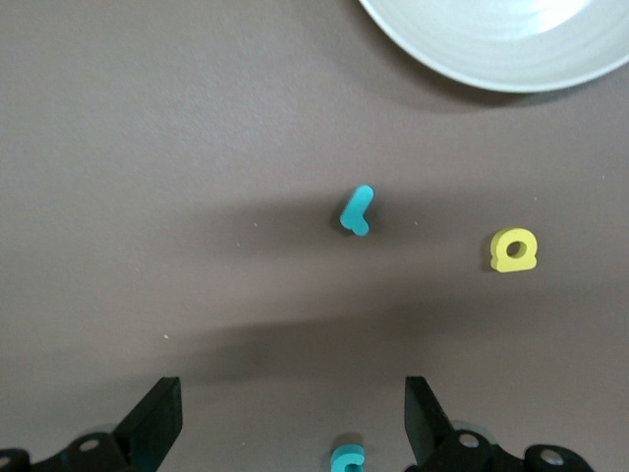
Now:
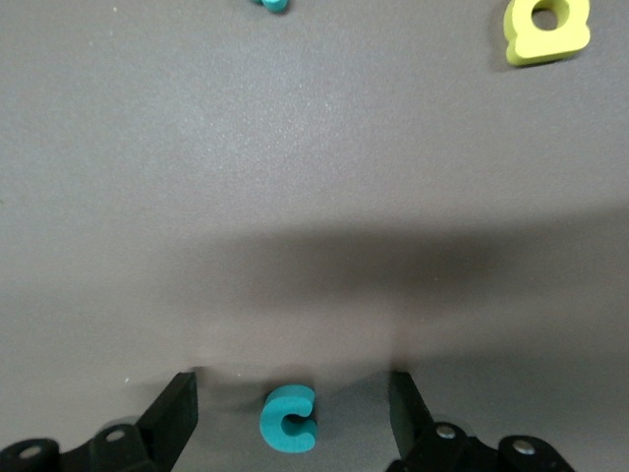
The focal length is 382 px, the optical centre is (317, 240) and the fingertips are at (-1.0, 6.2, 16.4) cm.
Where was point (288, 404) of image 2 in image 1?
[348, 458]
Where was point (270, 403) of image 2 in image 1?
[337, 460]
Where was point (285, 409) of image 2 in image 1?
[346, 461]
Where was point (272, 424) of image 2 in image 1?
[338, 470]
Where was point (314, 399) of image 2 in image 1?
[362, 453]
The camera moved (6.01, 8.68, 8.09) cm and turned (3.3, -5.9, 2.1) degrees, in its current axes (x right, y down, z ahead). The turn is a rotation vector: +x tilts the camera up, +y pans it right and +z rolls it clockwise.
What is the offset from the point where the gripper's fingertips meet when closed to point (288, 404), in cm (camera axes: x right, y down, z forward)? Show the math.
Same point in image 1: (348, 458)
Lens distortion: small
Without the rotation = (348, 458) rotated by (-3.3, 5.9, -2.1) degrees = (399, 490)
Disparity in x = 399 - 288 = 111 px
Pixels from centre = 399 - 317 = 82 px
Depth = (focal length × move right - pixels from centre × move ahead) / disparity = (382 × 6.01 - 82 × 8.09) / 111 = (2295.82 - 663.38) / 111 = 1632.44 / 111 = 14.7 cm
Right of the camera = (x - centre x) × depth / focal length = (288 - 317) × 14.7 / 382 = -1.1 cm
Down from the camera = (y - centre y) × depth / focal length = (404 - 240) × 14.7 / 382 = 6.3 cm
From the fingertips = (right, down, depth) - fingertips = (-1.1, 6.3, 14.7) - (-1.0, 6.2, 16.4) = (-0.1, 0.1, -1.7) cm
If I closed now, would that point be between the fingertips? yes
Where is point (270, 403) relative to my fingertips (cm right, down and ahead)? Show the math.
Same point in image 1: (337, 460)
Lens distortion: small
Without the rotation = (337, 460) rotated by (-3.3, 5.9, -2.1) degrees = (387, 492)
Disparity in x = 387 - 270 = 117 px
Pixels from centre = 387 - 317 = 70 px
Depth = (focal length × move right - pixels from centre × move ahead) / disparity = (382 × 6.01 - 70 × 8.09) / 117 = (2295.82 - 566.3) / 117 = 1729.52 / 117 = 14.8 cm
Right of the camera = (x - centre x) × depth / focal length = (270 - 317) × 14.8 / 382 = -1.8 cm
Down from the camera = (y - centre y) × depth / focal length = (403 - 240) × 14.8 / 382 = 6.3 cm
From the fingertips = (right, down, depth) - fingertips = (-1.8, 6.3, 14.8) - (-1.0, 6.2, 16.4) = (-0.8, 0.1, -1.6) cm
If I closed now, would that point be between the fingertips? yes
